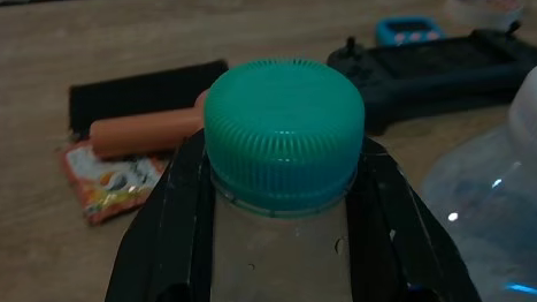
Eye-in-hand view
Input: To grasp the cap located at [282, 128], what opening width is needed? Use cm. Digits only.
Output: 2.7
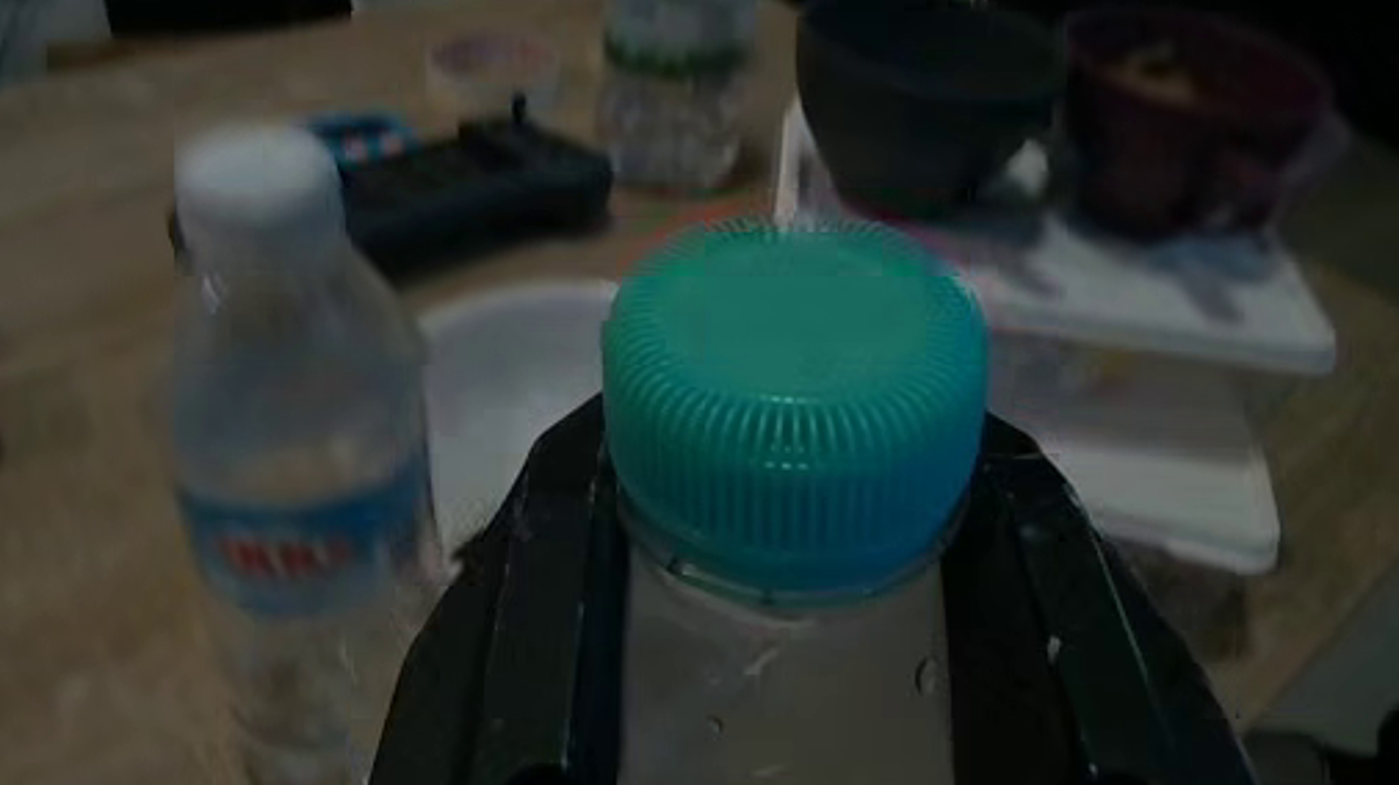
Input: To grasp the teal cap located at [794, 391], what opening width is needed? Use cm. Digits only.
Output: 2.6
